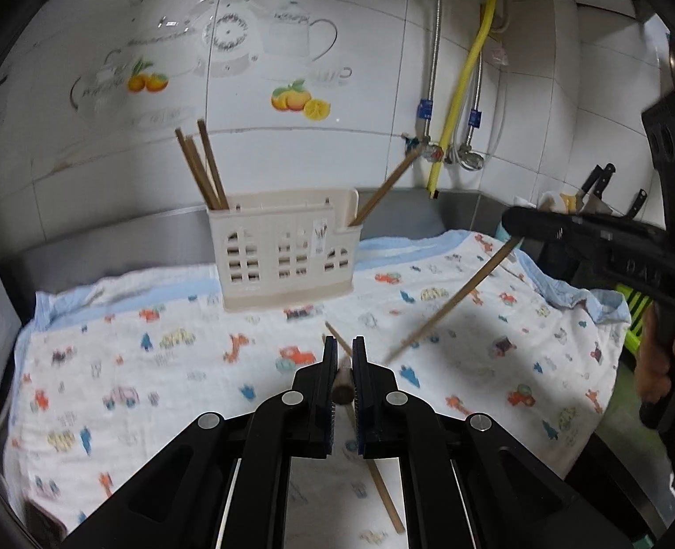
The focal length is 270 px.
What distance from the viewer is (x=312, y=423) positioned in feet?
0.24

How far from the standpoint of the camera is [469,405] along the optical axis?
0.820 ft

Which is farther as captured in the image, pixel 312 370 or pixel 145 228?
pixel 145 228

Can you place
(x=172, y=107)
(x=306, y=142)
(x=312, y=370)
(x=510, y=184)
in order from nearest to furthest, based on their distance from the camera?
(x=312, y=370)
(x=172, y=107)
(x=306, y=142)
(x=510, y=184)

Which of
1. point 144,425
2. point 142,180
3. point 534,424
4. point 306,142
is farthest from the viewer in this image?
point 306,142

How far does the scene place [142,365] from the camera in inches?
9.74

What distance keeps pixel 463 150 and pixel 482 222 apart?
0.22 m

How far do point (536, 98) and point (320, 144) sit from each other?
53.1cm

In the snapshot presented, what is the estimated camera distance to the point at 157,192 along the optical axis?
339 mm

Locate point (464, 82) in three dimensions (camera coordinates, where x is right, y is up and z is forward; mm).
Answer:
(244, 378, 391)

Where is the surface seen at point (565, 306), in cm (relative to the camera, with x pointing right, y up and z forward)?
(44.2, -6.1, 38.7)

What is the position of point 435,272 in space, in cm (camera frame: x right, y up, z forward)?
(18.1, 0.4, 48.1)

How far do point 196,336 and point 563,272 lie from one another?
694 millimetres

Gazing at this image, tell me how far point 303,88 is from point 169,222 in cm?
29.2

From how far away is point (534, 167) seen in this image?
48.2cm

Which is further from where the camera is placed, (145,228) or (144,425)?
(145,228)

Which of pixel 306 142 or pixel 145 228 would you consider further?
pixel 306 142

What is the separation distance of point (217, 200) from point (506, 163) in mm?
659

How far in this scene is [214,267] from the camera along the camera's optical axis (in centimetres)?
40.9

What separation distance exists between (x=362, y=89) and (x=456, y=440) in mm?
494

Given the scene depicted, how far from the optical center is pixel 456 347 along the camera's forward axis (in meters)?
0.33

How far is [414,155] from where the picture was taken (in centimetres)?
26.6

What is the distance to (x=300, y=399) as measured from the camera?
0.08 metres
